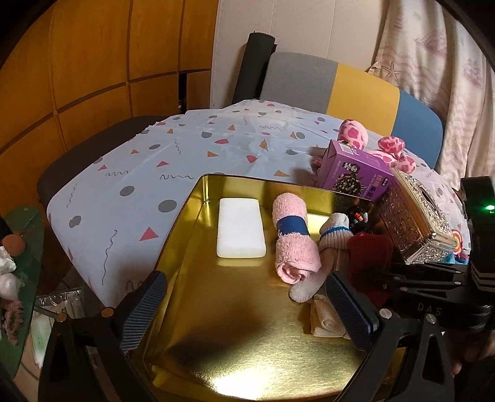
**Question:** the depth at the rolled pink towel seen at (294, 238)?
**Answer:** ~20.4 centimetres

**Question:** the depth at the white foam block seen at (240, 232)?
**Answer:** ~22.6 centimetres

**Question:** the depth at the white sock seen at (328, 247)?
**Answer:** ~20.7 centimetres

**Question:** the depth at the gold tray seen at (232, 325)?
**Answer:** ~16.7 centimetres

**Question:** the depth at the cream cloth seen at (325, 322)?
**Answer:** ~14.9 centimetres

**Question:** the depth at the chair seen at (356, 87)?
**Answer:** ~67.3 centimetres

